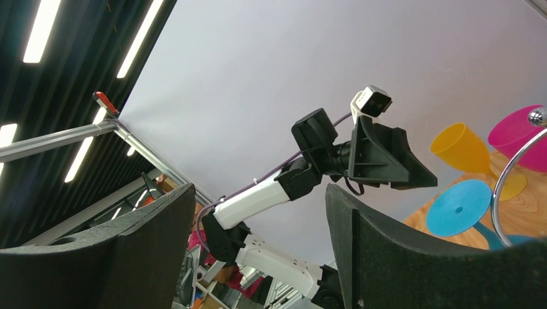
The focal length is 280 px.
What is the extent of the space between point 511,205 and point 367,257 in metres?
0.64

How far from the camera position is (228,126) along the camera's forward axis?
909mm

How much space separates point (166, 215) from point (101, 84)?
10.029 ft

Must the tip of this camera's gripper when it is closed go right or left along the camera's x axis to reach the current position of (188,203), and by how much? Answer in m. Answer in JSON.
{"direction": "left", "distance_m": 0.034}

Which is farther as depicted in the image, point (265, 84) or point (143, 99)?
point (143, 99)

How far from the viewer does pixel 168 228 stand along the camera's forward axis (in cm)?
10.9

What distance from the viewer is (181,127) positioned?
0.95 meters

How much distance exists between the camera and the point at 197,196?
1.00 m

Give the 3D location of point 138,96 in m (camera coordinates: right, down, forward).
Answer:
(-0.460, -0.195, 0.958)

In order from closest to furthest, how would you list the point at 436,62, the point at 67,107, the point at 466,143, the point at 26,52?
the point at 466,143 < the point at 436,62 < the point at 26,52 < the point at 67,107

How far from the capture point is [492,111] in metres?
0.71

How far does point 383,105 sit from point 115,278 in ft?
1.49

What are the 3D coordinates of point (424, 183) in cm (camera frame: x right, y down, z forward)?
(21.4, 4.2, 38.5)

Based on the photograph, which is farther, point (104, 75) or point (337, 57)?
point (104, 75)

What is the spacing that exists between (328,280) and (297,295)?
455mm

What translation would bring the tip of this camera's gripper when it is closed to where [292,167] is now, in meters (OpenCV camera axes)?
(0.048, 0.009, 0.394)

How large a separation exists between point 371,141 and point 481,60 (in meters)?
0.53

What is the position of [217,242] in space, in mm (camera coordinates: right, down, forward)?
(-122, 202, 626)

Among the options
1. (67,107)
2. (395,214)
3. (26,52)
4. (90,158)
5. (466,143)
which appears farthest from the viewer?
(90,158)

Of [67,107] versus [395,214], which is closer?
[395,214]

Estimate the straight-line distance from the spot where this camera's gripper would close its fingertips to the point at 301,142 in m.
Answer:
0.37

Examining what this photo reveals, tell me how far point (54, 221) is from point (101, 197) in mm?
749

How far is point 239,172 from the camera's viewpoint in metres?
0.95

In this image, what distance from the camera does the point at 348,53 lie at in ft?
2.48

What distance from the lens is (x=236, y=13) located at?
2.605ft

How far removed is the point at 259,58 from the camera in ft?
2.69

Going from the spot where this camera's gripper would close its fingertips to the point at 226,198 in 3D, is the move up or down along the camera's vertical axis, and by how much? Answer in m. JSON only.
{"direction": "down", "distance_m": 0.086}
